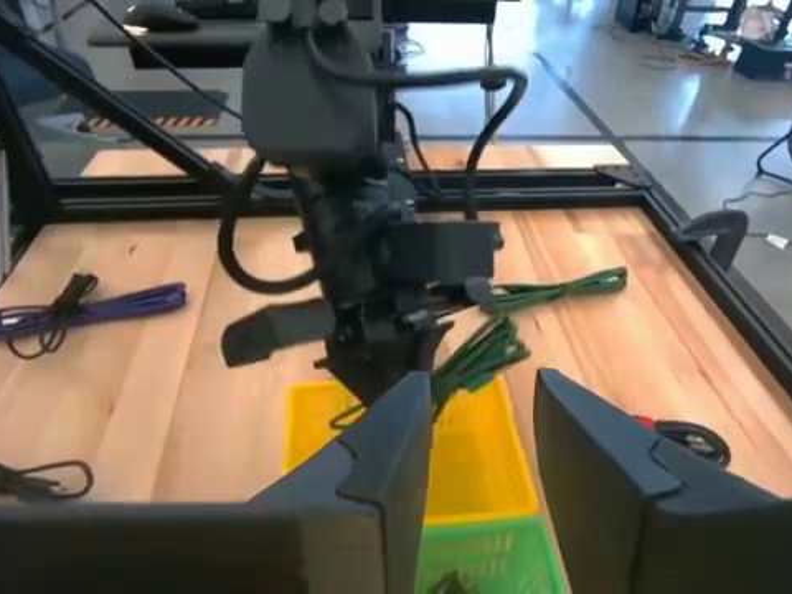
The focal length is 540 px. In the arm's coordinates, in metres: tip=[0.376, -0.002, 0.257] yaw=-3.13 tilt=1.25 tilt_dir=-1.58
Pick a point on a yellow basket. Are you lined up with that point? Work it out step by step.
Yellow basket: at (477, 459)
Where the gripper would land if lowered vertically: below the picture
Offset right in the picture ≈ 0.035 m
Offset up in the picture ≈ 0.163 m
Picture right, in the arm's axes = (cos(yaw), sin(yaw)) = (cos(-3.13), sin(-3.13)) = (-1.000, -0.012)
Picture up, in the arm's axes = (-sin(yaw), cos(yaw)) = (0.012, -1.000)
Move = offset right × picture right + offset up × picture up = 0.035 × (-1.000, -0.012) + 0.163 × (0.012, -1.000) = (-0.033, -0.163) m
Goal = tip + move = (0.376, -0.002) + (-0.033, -0.163) = (0.343, -0.165) m
Length of the move = √((-0.033)² + (-0.163)²) = 0.166 m
Lined up (within 0.02 m)? 0.166 ≥ 0.02, so no
